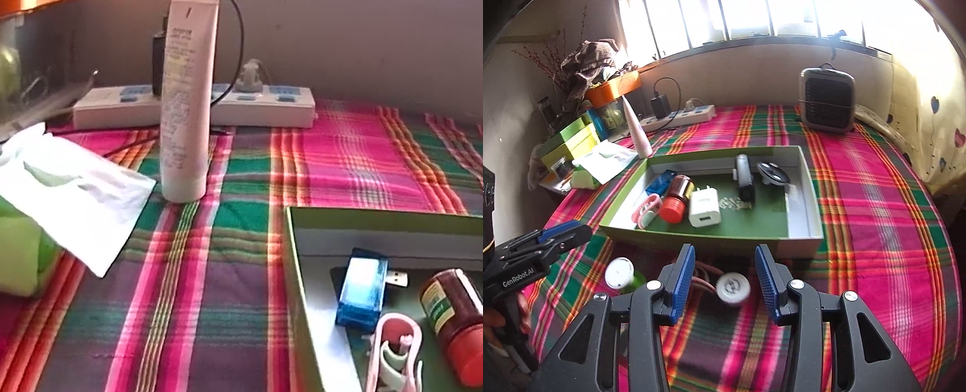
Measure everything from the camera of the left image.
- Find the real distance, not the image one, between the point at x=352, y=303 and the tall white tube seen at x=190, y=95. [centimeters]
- 16.8 centimeters
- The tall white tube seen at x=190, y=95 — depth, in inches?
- 11.5 inches
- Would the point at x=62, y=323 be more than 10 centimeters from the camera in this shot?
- yes
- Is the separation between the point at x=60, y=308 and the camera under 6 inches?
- no
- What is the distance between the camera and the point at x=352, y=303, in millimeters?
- 214 millimeters
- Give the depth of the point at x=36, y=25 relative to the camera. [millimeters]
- 530 millimeters
